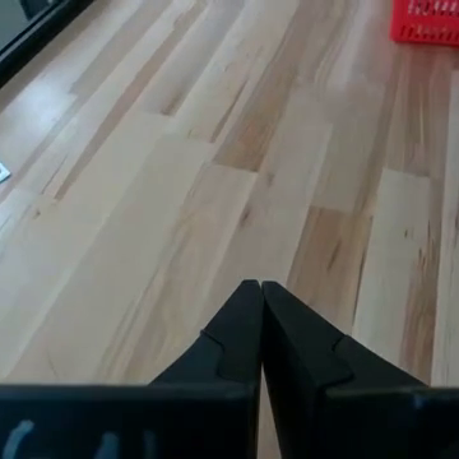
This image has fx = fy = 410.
offset fingertips→the red basket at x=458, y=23, gripper frame, all three axes Answer: 19.9 cm to the right; 10.9 cm up; 31.9 cm forward
